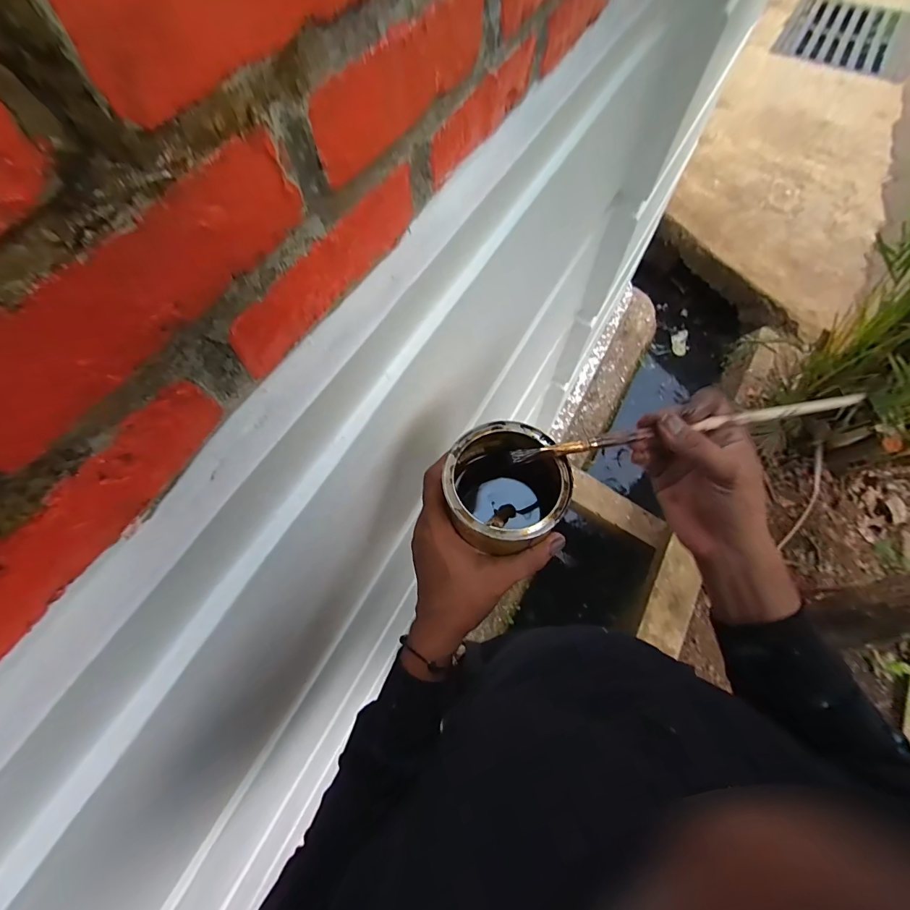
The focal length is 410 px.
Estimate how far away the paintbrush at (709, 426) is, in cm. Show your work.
Edges: (511, 459), (865, 397)
Physical size across the line of sight ≈ 29.1 cm
Size in pixels = sqrt((865 - 511)^2 + (459 - 397)^2) = 359 px
Distance = focal length * physical size / size in pixels = 410 * 29.1 / 359 = 33.2 cm
